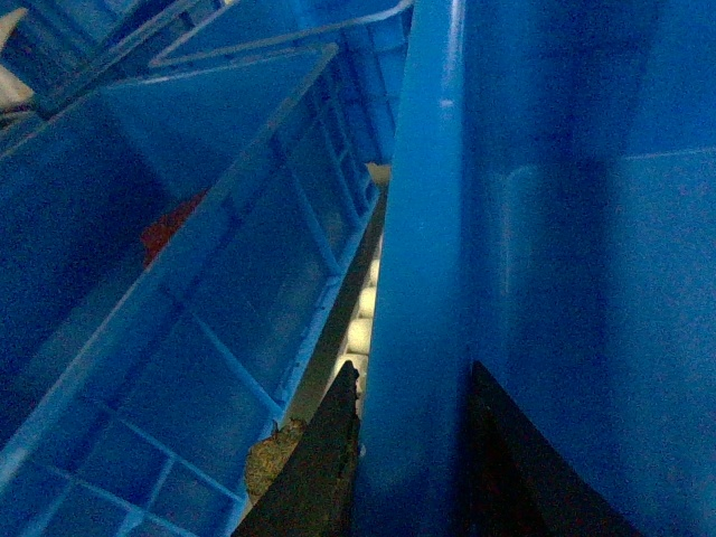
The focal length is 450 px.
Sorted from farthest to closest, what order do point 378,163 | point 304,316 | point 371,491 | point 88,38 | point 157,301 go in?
1. point 88,38
2. point 378,163
3. point 304,316
4. point 157,301
5. point 371,491

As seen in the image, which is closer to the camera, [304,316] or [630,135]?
[630,135]

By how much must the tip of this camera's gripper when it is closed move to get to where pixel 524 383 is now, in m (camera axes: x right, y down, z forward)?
(0.068, 0.029, 0.119)

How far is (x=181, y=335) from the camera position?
0.751 feet

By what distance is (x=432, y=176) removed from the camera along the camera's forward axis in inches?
3.83

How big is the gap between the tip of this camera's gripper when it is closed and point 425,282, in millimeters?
25

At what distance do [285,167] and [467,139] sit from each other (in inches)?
8.60

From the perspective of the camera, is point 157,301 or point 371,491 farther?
point 157,301

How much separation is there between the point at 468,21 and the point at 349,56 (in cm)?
33.2

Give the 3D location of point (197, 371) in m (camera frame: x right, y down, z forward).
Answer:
(-0.092, 0.051, 0.241)

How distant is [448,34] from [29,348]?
494mm

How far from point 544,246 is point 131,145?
1.643 ft

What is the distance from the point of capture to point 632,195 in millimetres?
253

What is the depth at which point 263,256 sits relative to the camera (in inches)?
11.51

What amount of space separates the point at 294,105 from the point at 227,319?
0.512 feet

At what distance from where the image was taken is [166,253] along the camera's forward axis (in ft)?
0.726

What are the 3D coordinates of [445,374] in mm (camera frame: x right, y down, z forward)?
(14, 17, 80)

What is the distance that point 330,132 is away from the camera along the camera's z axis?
365 millimetres

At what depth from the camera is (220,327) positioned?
0.256 m

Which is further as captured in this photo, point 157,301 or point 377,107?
point 377,107

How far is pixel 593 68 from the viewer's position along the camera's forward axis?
0.225 metres

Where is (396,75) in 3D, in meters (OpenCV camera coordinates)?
(0.027, -0.195, 0.432)

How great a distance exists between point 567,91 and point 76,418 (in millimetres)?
280

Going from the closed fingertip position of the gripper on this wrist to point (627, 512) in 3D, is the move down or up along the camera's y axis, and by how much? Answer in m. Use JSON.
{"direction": "down", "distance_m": 0.074}

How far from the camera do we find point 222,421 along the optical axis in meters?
0.263

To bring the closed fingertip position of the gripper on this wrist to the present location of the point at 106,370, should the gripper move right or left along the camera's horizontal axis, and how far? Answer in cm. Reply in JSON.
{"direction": "left", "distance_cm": 12.0}

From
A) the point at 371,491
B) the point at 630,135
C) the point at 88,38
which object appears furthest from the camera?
the point at 88,38
